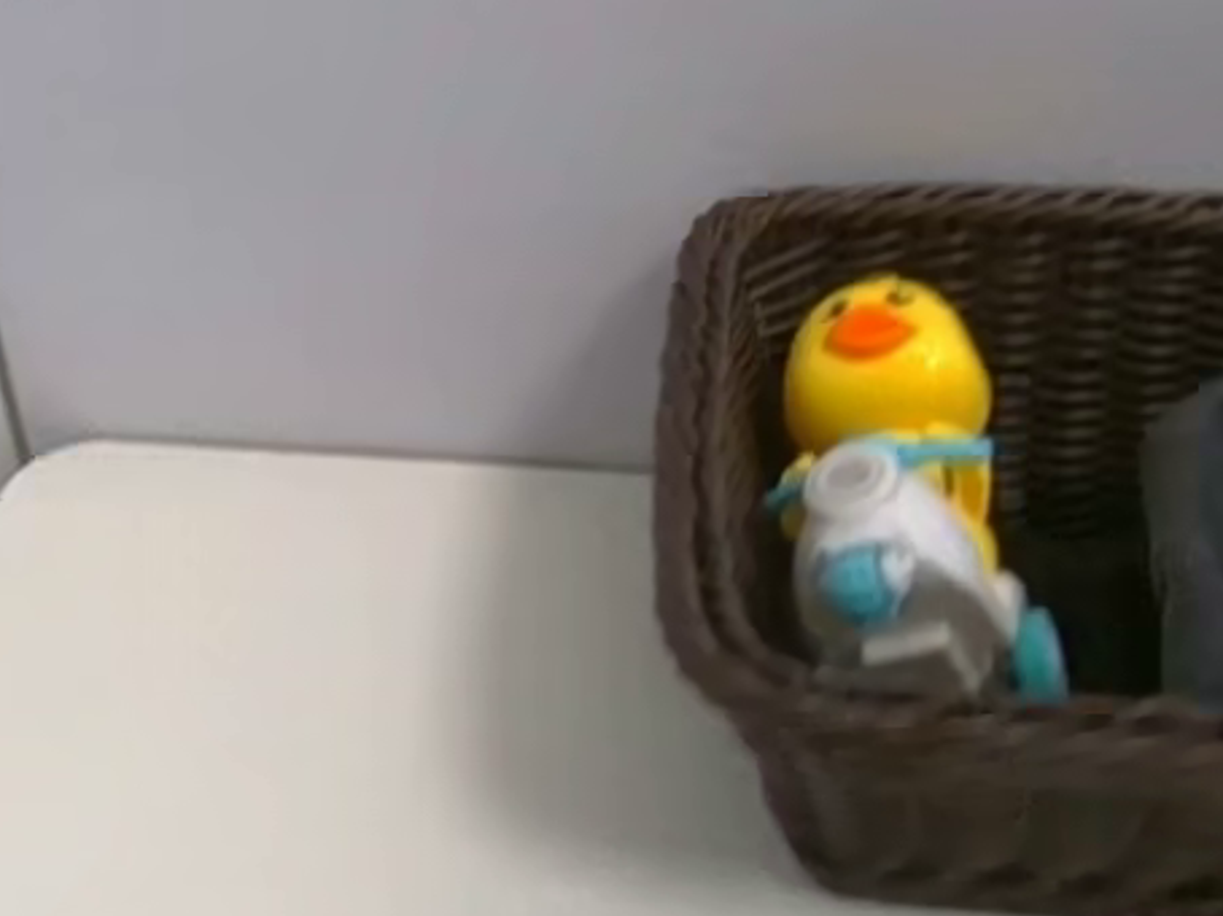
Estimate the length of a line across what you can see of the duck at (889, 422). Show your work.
True size ≈ 4.8 cm
Endpoints: (787, 422), (987, 422)
Apparent size = 987 - 787 = 200 px
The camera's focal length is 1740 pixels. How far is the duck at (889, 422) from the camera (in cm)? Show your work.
Distance = focal length · true size / apparent size = 1740 · 4.8 / 200 = 41.8 cm
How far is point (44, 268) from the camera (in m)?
0.55
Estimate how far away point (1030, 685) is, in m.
0.41
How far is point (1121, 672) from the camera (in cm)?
45.7
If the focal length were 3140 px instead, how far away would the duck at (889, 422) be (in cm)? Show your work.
Distance = focal length · true size / apparent size = 3140 · 4.8 / 200 = 75.4 cm
